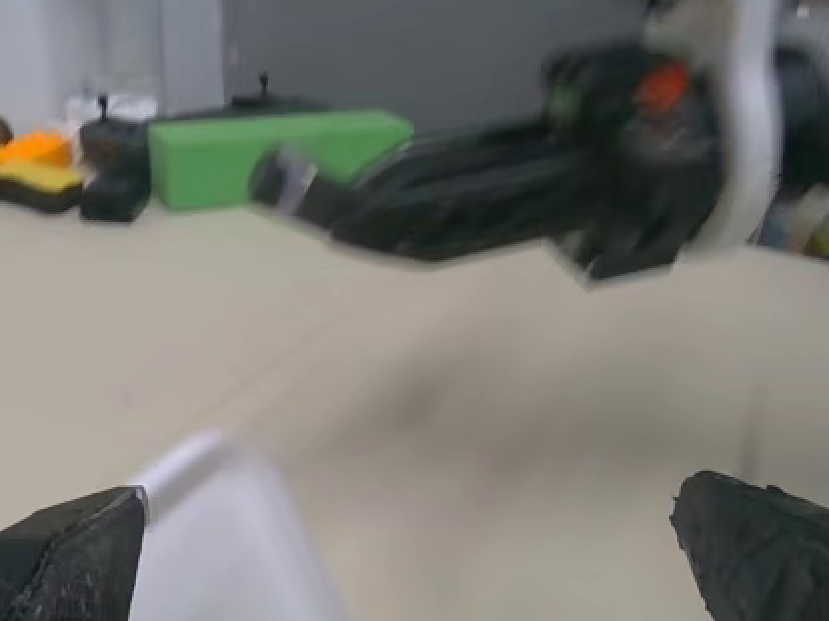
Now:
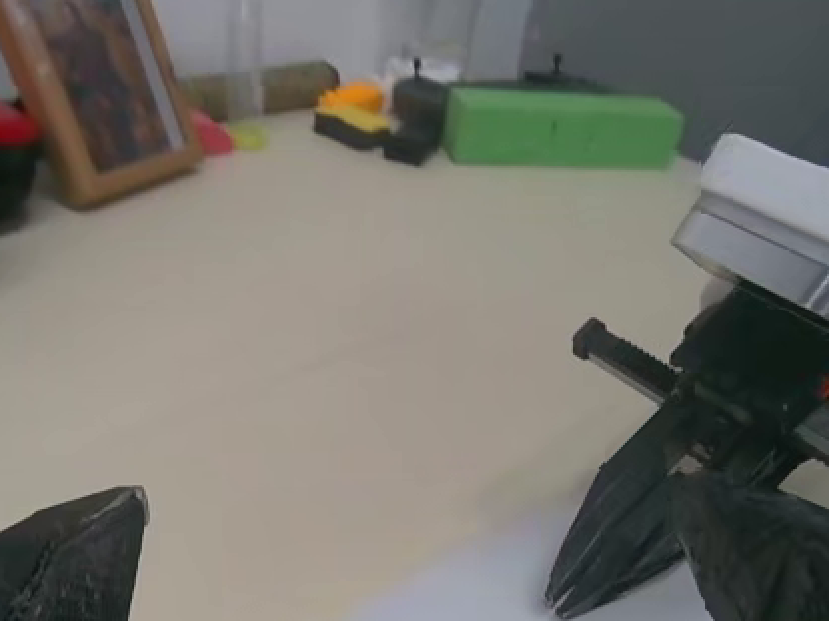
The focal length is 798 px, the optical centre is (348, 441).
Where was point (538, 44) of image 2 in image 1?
[238, 66]
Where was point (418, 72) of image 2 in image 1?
[105, 112]
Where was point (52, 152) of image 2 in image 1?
out of view
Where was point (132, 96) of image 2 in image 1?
out of view
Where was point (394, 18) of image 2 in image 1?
[66, 52]
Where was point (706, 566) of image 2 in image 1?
on the gripper
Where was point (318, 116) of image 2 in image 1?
out of view
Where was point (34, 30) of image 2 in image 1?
out of view
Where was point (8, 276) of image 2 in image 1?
out of view
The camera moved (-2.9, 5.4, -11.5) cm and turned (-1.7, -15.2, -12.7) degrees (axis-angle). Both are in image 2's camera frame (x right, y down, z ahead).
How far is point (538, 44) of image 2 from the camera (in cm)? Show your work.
In image 1: (238, 66)
Lens distortion: small
Without the rotation = (238, 66) rotated by (1.7, 15.2, 12.7) degrees = (540, 40)
Disparity in y = 40 - 44 = -4 px, too small to triangulate
Depth ≈ 102.9 cm
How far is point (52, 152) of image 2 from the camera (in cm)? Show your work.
In image 1: out of view, so can't triangulate
Depth ≈ 57.0 cm
